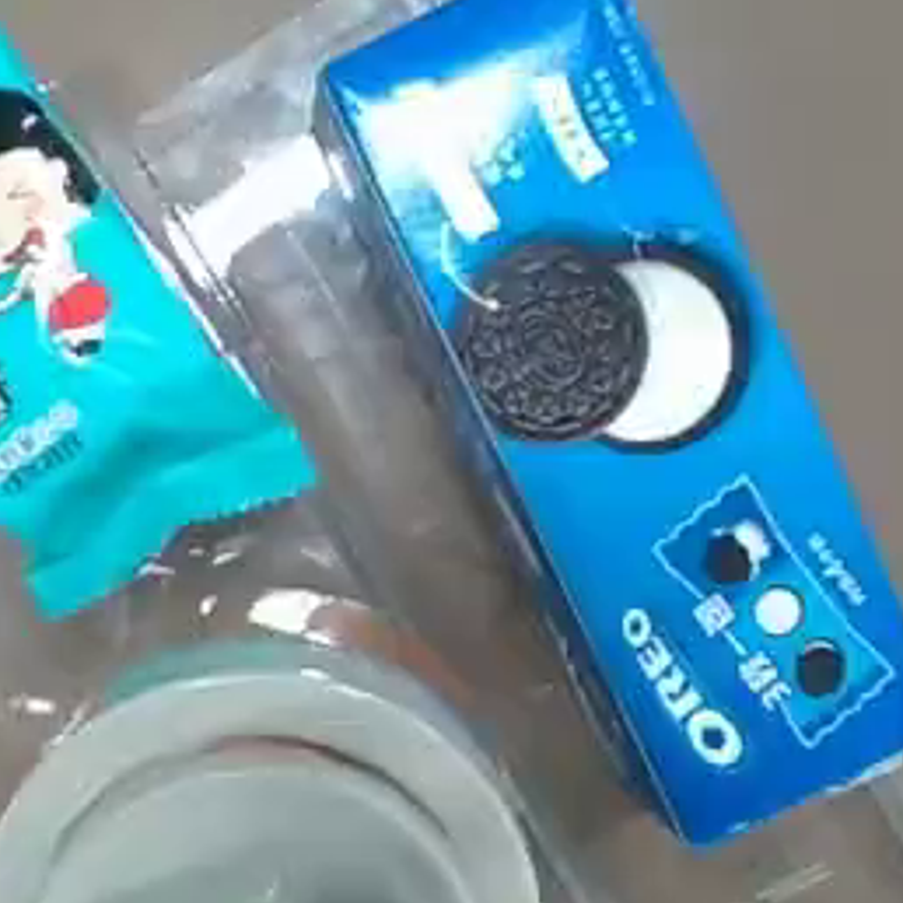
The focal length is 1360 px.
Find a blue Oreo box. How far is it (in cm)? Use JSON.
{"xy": [575, 288], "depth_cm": 26.4}
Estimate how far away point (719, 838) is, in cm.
27.9
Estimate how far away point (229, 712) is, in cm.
16.6
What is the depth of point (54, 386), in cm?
22.1
